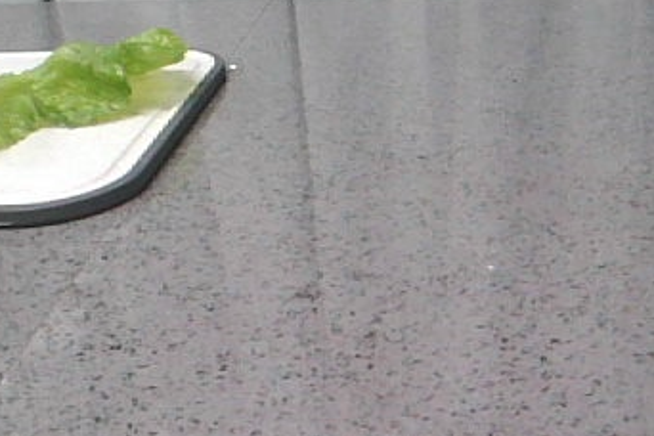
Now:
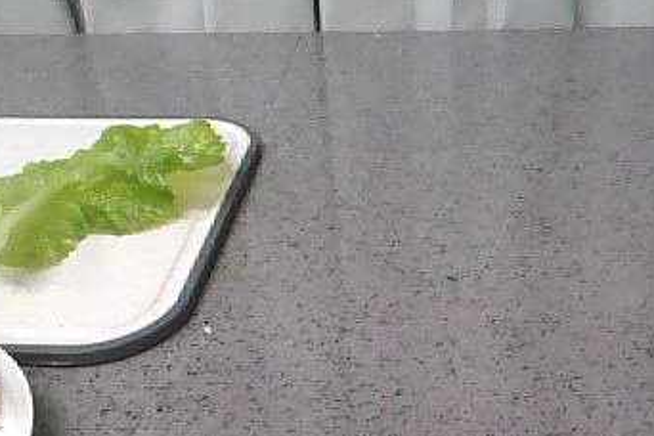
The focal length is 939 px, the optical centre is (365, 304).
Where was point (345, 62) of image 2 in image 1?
[316, 14]
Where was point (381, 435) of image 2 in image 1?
[344, 270]
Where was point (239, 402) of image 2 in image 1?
[192, 250]
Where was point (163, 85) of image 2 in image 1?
[130, 33]
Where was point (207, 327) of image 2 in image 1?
[161, 197]
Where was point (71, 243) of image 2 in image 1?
[21, 133]
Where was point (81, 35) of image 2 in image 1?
[49, 2]
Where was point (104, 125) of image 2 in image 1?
hidden
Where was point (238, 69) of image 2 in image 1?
[207, 22]
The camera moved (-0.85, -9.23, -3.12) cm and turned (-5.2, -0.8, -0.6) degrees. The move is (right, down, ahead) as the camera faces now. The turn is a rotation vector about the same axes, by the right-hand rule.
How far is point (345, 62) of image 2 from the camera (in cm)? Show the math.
Match in image 1: (316, 14)
Lens distortion: small
Corrected for the turn = (316, 14) rotated by (5.2, 0.8, 0.6) degrees = (331, -83)
Parallax in y = -83 − 62 = -145 px
Pixels from centre = -83 − 304 = -387 px
Depth = (focal length × move down − pixels from centre × move ahead) / parallax = (939 × (-9.23) − (-387) × (-3.12)) / (-145) = (-8666.97 − 1207.44) / (-145) = -9874.41 / (-145) = 68.1 cm
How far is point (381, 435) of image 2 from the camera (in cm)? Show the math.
Match in image 1: (344, 270)
Lens distortion: small
Corrected for the turn = (344, 270) rotated by (5.2, 0.8, 0.6) degrees = (358, 184)
Parallax in y = 184 − 435 = -251 px
Pixels from centre = 184 − 304 = -120 px
Depth = (focal length × move down − pixels from centre × move ahead) / parallax = (939 × (-9.23) − (-120) × (-3.12)) / (-251) = (-8666.97 − 374.4) / (-251) = -9041.37 / (-251) = 36.0 cm
